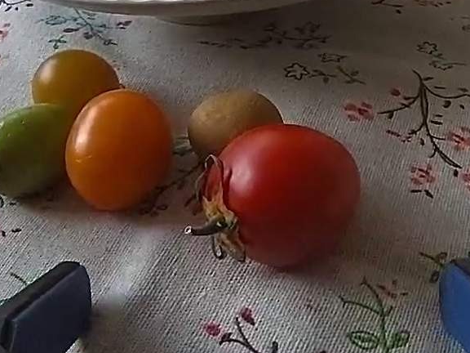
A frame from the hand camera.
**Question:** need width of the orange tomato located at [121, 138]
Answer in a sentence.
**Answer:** I'd say 0.034 meters.

